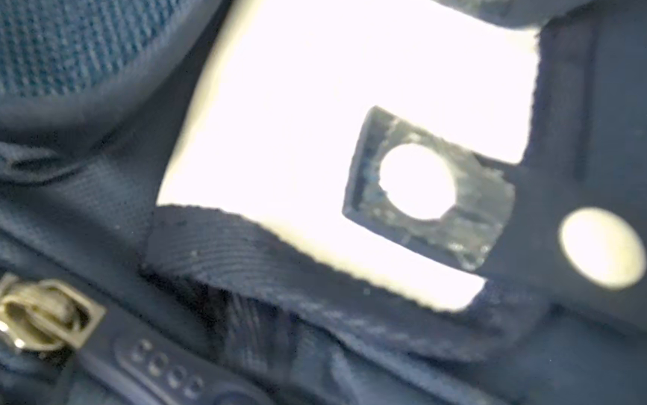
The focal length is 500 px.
How far does pixel x=234, y=196 lie from the point of view of this shot?
A. 7.9 cm
B. 15.8 cm
Answer: A
Given pixel x=182, y=206 and pixel x=538, y=68, return the one farther from the camera.
A. pixel x=182, y=206
B. pixel x=538, y=68
Answer: B
Measure how far pixel x=234, y=196 and pixel x=564, y=75 are from each other.
A. 6.9 cm
B. 3.4 cm
Answer: A
Measured from the camera, is pixel x=368, y=162 farther than pixel x=564, y=75?
A. No
B. Yes
Answer: A
Determine whether pixel x=314, y=237 is located at a distance greater than 5.7 cm from the camera.
A. No
B. Yes
Answer: B
What's the depth to pixel x=201, y=264?
A. 7.3 cm
B. 4.5 cm
Answer: A
